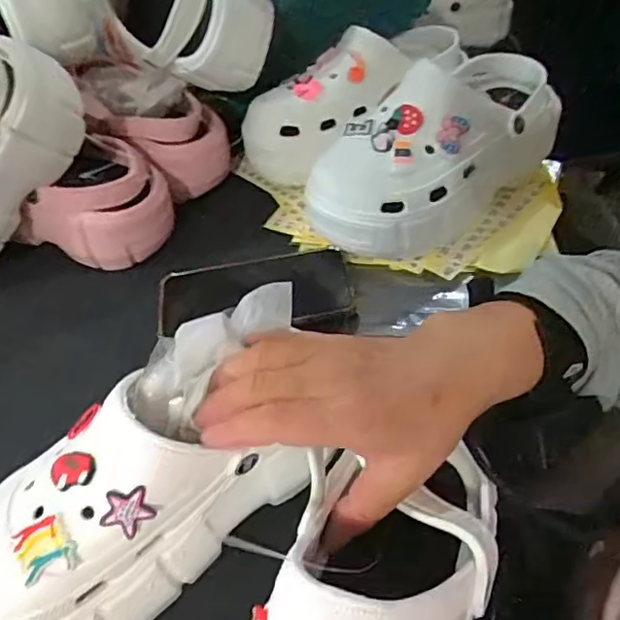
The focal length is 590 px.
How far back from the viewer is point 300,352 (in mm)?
309

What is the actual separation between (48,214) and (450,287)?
1.161 feet

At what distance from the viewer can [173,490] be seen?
0.981 ft

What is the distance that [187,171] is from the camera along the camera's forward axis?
56.5 cm

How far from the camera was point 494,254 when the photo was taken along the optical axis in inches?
20.08

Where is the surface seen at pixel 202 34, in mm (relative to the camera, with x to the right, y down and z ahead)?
(-91, -233, 500)

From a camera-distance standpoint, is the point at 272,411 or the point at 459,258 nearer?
the point at 272,411

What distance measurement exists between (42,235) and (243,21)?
0.266 m

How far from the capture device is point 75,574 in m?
0.286

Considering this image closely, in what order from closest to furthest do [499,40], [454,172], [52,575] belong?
[52,575] → [454,172] → [499,40]

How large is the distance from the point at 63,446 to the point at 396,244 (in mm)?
291

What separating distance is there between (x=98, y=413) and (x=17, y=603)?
9.6 centimetres

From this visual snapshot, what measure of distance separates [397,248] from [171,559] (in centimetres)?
29.1

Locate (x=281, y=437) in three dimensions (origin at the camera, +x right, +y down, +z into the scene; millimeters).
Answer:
(-14, 62, 285)

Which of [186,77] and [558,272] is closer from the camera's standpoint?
[558,272]

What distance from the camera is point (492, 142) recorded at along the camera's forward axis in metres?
0.489

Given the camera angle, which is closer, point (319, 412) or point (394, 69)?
point (319, 412)

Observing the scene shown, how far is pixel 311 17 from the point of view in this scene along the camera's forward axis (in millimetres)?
592

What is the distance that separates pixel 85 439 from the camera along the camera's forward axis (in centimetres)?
31.4

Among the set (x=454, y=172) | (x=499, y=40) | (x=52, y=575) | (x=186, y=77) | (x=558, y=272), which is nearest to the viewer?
(x=52, y=575)

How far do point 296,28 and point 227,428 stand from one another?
458 mm

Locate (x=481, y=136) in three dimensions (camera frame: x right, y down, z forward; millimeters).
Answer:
(140, -142, 482)

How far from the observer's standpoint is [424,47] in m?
0.606
